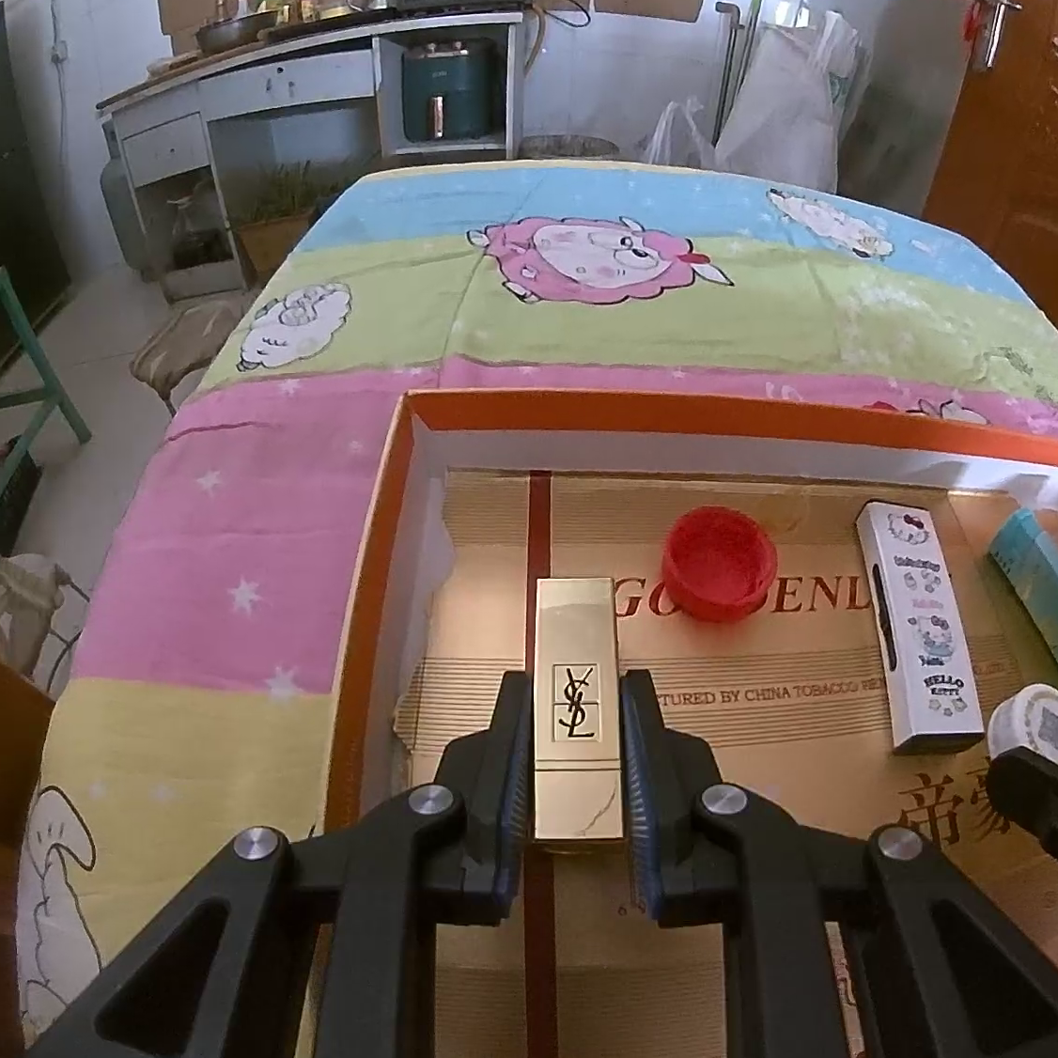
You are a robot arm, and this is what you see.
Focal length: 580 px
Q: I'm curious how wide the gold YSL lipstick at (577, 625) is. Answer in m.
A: About 0.017 meters.
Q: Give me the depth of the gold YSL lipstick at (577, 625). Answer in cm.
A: About 12.4 centimeters.
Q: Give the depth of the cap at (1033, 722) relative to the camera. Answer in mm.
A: About 112 millimeters.
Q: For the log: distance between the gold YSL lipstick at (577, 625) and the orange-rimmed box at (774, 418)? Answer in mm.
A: About 87 millimeters.
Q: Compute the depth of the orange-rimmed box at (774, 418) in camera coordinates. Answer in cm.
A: About 16.1 centimeters.
